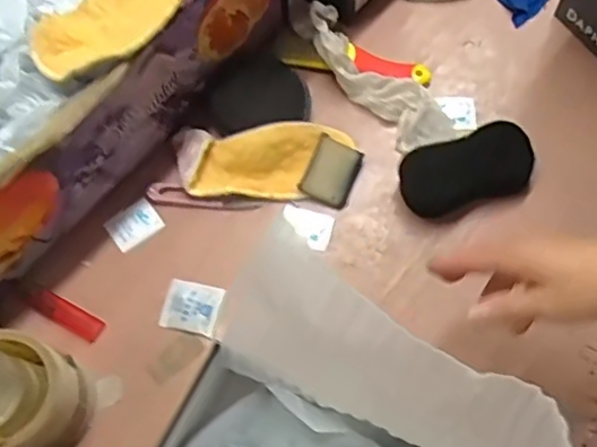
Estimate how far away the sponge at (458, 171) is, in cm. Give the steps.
Opposite edges: (399, 193), (533, 150)
Physical size ≈ 13.1 cm
Apparent size = √((533 - 399)² + (193 - 150)²) = 141 px
Focal length ≈ 680 px
Depth = focal length × physical size / apparent size = 680 × 13.1 / 141 = 63.2 cm
